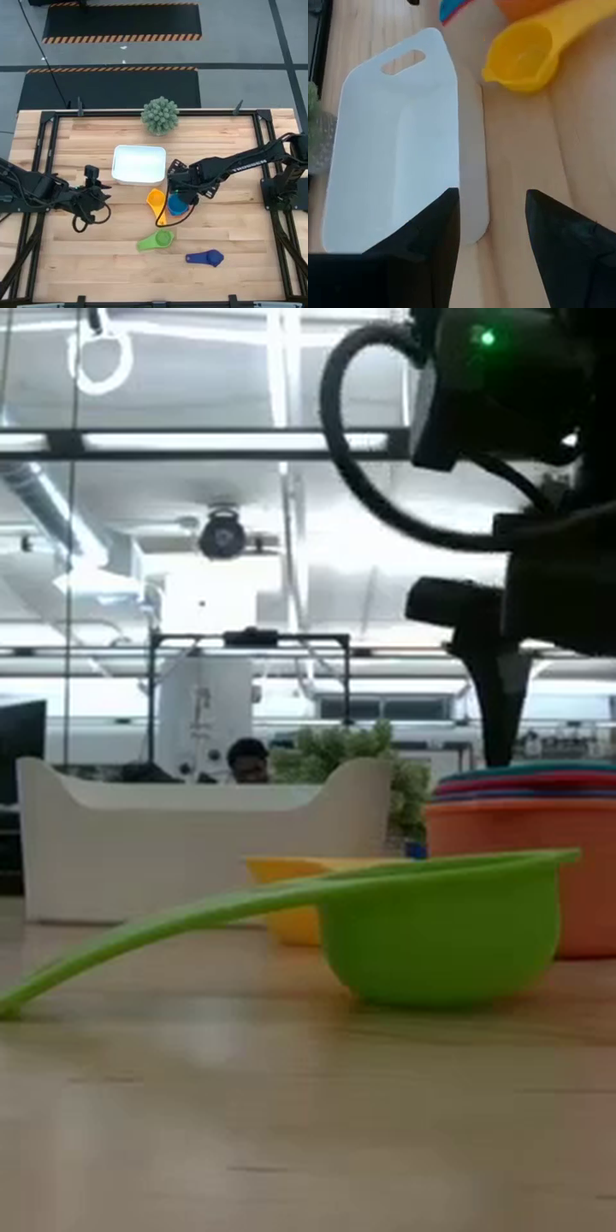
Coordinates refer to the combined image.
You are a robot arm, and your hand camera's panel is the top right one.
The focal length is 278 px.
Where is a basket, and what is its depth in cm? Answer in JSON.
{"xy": [394, 146], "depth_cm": 33.7}
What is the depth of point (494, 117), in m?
0.278
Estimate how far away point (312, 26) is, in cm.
55.3
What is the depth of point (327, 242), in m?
0.241
